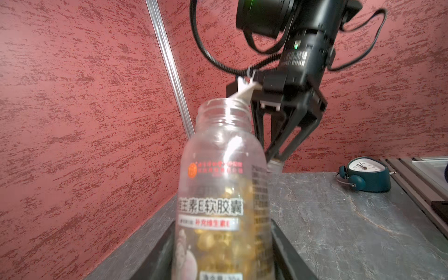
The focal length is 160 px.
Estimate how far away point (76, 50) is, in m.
0.44
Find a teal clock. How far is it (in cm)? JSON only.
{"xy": [366, 174], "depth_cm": 39.4}
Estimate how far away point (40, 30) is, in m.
0.39
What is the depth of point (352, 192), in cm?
42.2
